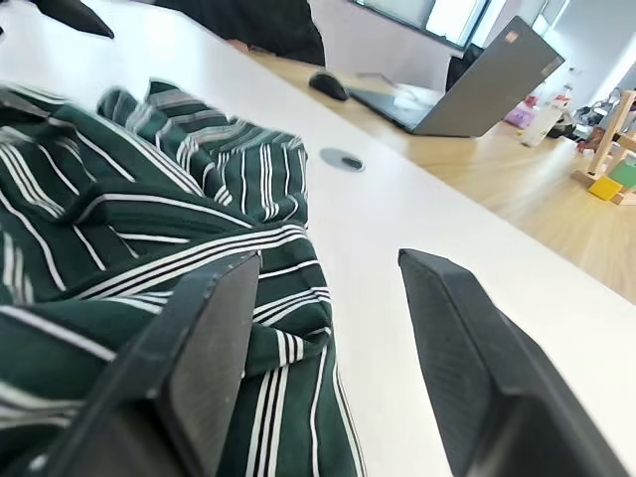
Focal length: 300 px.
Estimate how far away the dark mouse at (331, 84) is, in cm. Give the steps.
Real span ≈ 8.6 cm
Opposite edges: (312, 75), (349, 94)
Apparent span = sqrt((349 - 312)^2 + (94 - 75)^2) = 42 px
Distance = focal length * real span / apparent span = 300 * 8.6 / 42 = 61.4 cm
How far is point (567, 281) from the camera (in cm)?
32.3
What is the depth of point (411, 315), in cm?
9.3
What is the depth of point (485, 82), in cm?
58.1
